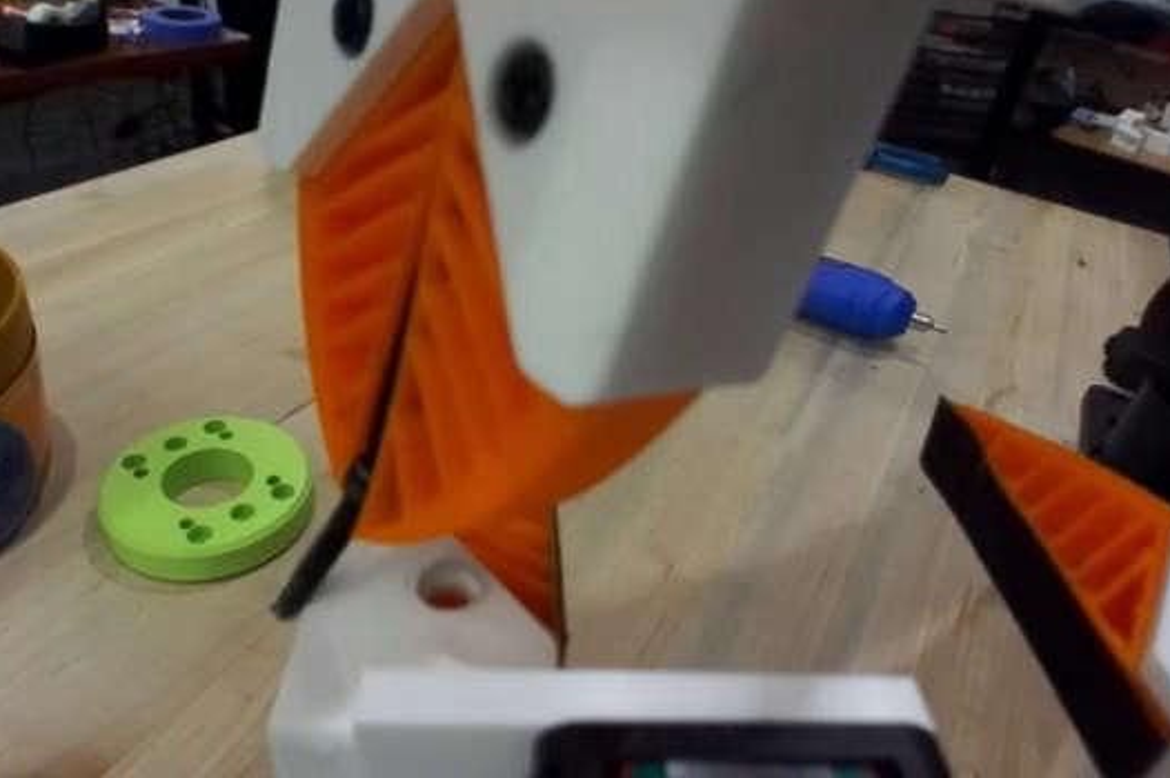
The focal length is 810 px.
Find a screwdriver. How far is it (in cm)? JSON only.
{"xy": [859, 303], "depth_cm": 52.8}
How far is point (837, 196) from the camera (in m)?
0.103
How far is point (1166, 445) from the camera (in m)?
0.384
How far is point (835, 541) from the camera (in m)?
0.389
